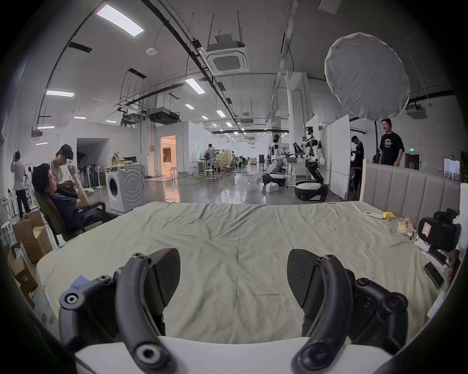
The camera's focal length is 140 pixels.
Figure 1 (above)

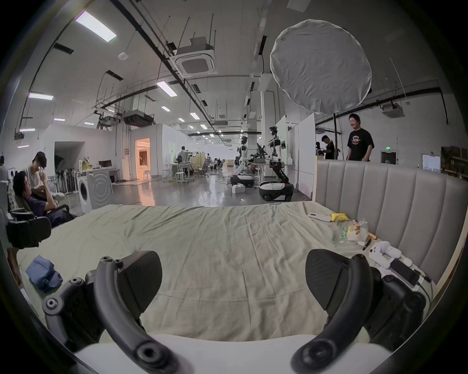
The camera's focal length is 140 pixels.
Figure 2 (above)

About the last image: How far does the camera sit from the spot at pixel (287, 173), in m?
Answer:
3.93
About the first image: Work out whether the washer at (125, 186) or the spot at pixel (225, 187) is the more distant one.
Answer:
spot at pixel (225, 187)
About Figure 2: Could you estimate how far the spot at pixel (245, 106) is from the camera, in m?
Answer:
6.67
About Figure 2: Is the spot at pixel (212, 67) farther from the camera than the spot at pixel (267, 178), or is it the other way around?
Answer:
spot at pixel (267, 178)
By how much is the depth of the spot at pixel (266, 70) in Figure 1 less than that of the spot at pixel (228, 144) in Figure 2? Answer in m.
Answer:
2.53
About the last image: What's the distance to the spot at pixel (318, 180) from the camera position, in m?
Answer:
0.97
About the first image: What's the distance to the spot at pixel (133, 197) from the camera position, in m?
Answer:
2.11
